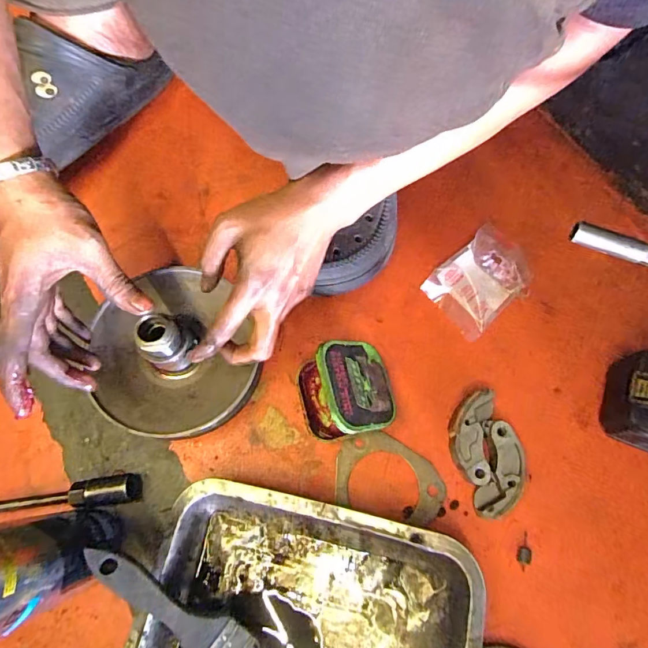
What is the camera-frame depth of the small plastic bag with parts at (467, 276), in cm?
45.1
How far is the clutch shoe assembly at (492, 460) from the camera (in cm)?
40.0
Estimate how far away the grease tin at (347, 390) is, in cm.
39.0
